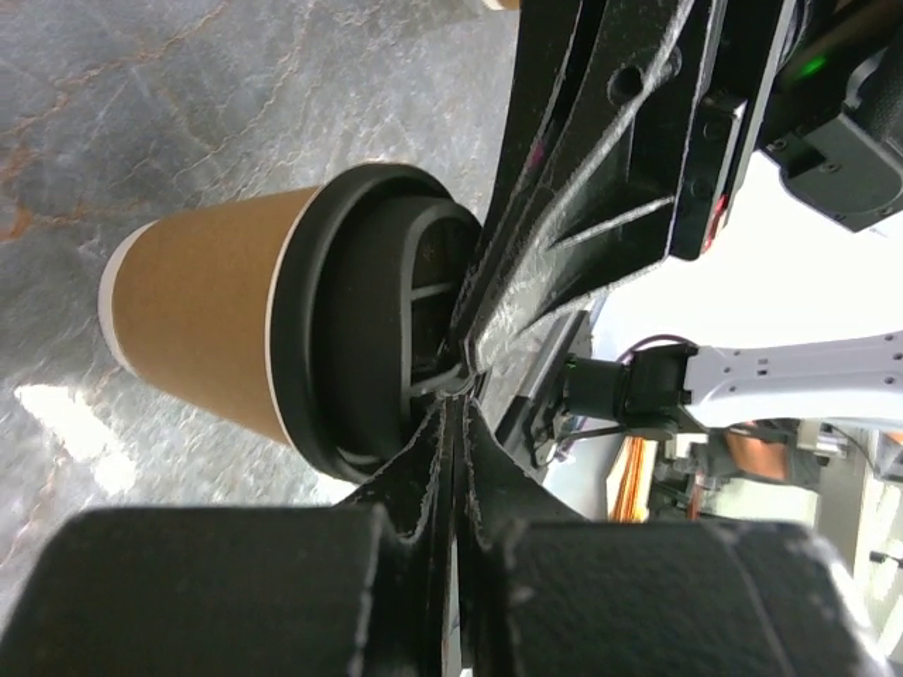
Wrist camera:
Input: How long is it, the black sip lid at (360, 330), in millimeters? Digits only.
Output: 78
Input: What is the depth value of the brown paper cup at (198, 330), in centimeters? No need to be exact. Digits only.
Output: 14
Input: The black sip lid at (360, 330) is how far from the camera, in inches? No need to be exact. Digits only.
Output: 5
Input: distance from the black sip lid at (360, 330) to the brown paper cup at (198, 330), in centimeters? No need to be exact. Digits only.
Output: 5
